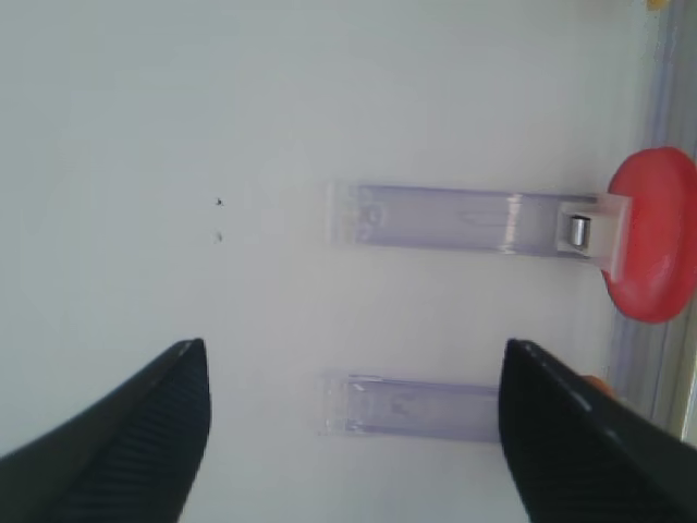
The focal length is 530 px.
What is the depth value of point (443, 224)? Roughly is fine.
30 cm
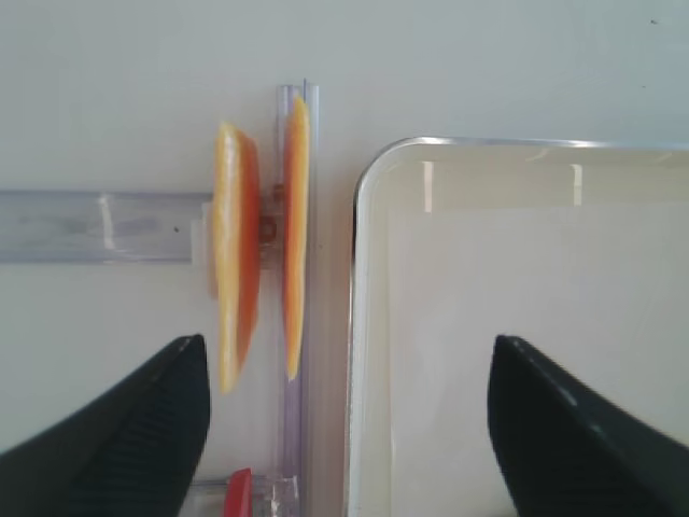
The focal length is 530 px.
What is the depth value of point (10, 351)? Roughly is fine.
26 cm
